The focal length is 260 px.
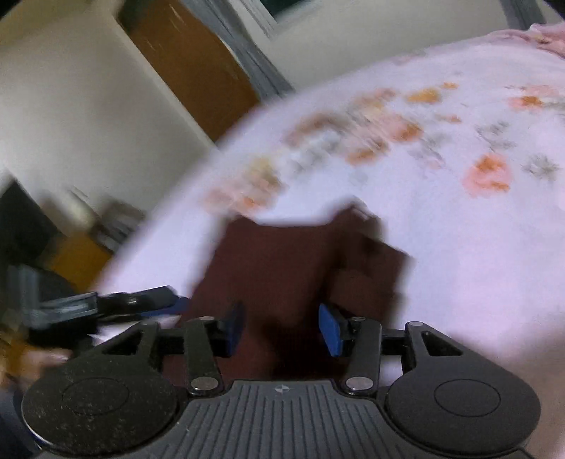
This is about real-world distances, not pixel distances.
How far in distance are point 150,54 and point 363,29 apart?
6.256 feet

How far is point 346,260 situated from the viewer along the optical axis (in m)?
0.154

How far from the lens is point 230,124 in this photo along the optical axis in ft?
7.128

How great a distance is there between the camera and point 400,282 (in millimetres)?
143

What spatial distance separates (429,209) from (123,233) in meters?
1.904

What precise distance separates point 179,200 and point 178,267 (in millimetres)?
319

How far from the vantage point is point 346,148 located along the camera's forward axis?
31.6 cm

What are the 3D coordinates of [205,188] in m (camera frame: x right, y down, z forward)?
(-0.168, -0.122, 0.564)

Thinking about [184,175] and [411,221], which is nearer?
[411,221]

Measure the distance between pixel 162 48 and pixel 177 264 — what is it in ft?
7.896

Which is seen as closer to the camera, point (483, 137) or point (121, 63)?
point (483, 137)

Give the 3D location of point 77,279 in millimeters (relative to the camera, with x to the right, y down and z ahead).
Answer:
(-1256, 229, 1258)

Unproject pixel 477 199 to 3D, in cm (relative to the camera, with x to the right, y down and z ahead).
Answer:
(13.8, -3.0, 14.5)

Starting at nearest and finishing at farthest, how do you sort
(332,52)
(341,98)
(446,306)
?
(446,306) → (341,98) → (332,52)

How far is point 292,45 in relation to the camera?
142.3cm

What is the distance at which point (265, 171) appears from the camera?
16.50 inches

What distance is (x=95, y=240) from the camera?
1424 millimetres

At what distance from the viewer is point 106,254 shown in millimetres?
1441

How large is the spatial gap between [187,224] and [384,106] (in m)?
0.393

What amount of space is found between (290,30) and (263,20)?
21.7 cm

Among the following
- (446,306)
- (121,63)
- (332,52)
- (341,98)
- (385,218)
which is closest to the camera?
(446,306)

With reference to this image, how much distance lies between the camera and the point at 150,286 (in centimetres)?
36.5

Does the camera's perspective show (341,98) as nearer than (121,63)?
Yes
